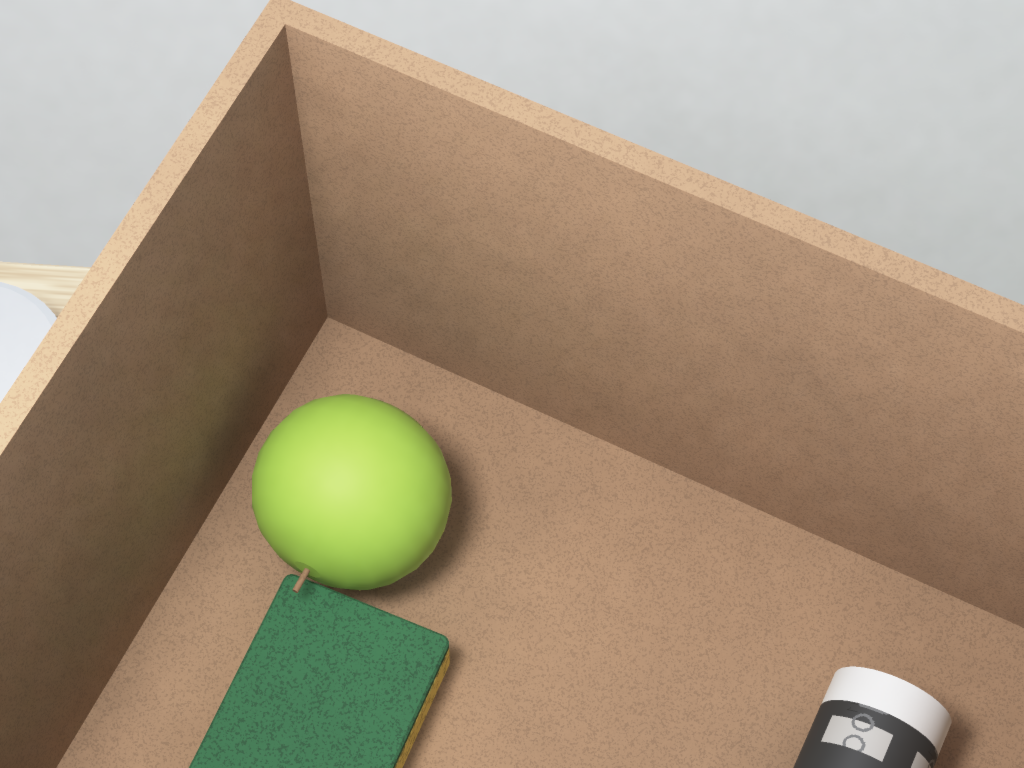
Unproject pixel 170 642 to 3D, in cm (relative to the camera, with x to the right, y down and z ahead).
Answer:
(-14.0, 10.6, 84.2)

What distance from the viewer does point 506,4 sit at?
1271 millimetres

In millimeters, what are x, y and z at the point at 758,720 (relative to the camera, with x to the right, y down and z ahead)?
(100, 136, 830)

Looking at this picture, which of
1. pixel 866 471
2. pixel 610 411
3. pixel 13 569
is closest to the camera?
pixel 13 569

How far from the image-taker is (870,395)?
745 millimetres

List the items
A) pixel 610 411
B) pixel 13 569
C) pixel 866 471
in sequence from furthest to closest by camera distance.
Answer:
1. pixel 610 411
2. pixel 866 471
3. pixel 13 569

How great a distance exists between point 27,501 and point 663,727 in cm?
28.6

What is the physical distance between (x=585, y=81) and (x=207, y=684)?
623mm

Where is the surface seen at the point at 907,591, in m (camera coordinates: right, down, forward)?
(0.165, 0.087, 0.855)

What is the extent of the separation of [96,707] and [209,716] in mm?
46

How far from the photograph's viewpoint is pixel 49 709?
0.782 m

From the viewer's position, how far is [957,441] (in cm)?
74.4

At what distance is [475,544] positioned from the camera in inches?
33.95

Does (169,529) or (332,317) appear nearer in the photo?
(169,529)

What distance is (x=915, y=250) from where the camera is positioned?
1506mm

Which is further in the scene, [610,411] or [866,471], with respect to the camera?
[610,411]

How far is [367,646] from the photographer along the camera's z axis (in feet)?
2.671

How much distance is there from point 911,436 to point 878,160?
26.62 inches

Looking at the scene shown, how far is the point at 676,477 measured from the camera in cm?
87.7

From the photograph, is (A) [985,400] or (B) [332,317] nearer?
(A) [985,400]

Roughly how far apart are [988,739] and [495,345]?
0.257 m

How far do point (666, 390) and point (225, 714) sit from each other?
215mm

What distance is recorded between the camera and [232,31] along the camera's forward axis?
1.315m
